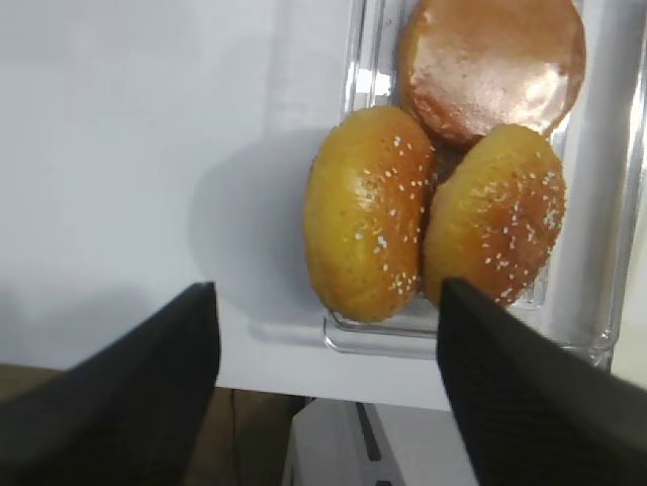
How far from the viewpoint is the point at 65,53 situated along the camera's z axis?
24.2 centimetres

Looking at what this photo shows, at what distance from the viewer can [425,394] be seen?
0.882 feet

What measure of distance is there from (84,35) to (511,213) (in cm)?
21.3

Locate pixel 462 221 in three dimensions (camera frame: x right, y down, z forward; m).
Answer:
(0.052, 0.001, 0.187)

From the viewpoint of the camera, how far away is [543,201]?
20.2 centimetres

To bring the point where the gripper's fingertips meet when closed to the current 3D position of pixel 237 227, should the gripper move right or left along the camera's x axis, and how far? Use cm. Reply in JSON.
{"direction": "left", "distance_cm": 4.6}

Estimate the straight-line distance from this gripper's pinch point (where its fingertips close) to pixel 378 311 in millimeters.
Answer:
80

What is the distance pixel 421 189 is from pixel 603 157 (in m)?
0.132

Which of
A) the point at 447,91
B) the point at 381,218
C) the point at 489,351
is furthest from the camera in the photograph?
the point at 447,91

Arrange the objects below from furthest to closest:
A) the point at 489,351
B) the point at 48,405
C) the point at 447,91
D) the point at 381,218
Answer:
the point at 447,91 → the point at 381,218 → the point at 489,351 → the point at 48,405

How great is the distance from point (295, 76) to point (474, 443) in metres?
0.196

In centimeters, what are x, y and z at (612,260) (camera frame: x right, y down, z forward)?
(15.5, 2.2, 26.9)

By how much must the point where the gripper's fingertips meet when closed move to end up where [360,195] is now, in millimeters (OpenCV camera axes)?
(12, -36, 56)

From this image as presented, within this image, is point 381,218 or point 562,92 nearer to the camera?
point 381,218

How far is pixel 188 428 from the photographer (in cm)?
9.9

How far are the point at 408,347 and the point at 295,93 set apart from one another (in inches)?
5.76

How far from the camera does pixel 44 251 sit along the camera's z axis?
249 mm

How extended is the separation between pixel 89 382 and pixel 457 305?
71 mm

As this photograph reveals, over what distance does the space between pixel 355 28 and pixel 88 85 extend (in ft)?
0.442

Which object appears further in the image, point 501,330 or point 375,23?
point 375,23

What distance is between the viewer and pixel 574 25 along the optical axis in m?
0.242

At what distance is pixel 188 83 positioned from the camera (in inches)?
9.75

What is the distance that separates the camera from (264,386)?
262 mm

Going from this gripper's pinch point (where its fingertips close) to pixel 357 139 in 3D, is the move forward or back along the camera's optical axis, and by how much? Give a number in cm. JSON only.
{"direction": "forward", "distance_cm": 6.1}

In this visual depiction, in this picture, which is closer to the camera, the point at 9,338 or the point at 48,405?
the point at 48,405

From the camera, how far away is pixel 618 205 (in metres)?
0.268

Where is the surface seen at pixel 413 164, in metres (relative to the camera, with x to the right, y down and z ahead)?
(0.035, -0.022, 0.194)
